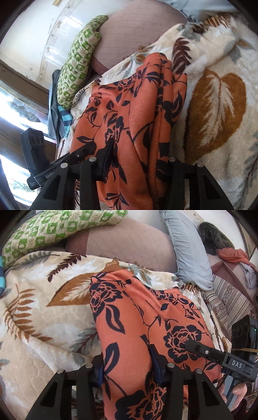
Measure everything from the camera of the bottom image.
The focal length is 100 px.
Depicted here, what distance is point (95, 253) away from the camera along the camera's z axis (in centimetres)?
31.5

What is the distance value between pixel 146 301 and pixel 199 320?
118mm

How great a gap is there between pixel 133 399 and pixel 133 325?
7.5cm

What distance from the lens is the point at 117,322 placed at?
0.100m

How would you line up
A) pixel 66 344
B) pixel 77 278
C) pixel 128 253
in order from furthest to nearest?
1. pixel 128 253
2. pixel 77 278
3. pixel 66 344

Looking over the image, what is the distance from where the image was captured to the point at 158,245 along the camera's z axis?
1.146ft

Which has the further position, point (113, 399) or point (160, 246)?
point (160, 246)

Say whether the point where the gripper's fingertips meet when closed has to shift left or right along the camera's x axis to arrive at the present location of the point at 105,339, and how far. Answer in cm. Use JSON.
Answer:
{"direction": "left", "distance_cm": 2.2}

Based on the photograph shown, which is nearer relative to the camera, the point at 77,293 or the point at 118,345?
the point at 118,345

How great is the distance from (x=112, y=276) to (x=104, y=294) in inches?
1.83

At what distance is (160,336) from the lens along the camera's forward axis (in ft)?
0.486

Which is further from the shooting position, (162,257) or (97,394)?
(162,257)

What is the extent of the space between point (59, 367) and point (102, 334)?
88mm

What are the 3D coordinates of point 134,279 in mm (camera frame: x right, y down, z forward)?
(10, -73, 163)

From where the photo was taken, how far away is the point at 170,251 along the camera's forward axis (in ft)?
1.221

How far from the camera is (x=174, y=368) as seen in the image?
0.236ft

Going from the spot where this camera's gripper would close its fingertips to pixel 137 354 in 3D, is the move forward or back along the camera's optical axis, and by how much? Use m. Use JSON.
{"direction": "back", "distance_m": 0.044}

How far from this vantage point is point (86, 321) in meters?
0.170

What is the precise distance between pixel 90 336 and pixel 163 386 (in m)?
0.136

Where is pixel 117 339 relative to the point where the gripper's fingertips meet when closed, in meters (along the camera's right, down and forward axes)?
(-0.010, -0.017, -0.040)

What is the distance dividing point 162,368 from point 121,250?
0.421 metres

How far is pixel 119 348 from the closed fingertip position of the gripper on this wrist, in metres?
0.046

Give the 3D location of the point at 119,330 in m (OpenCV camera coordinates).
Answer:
(-0.009, 0.009, 0.096)

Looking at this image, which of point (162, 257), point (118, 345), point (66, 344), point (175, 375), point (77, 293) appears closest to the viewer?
point (175, 375)

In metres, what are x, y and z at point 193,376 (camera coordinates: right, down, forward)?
(0.056, 0.048, 0.062)

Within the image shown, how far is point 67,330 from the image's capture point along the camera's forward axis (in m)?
0.147

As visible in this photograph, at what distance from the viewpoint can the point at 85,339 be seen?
0.505 feet
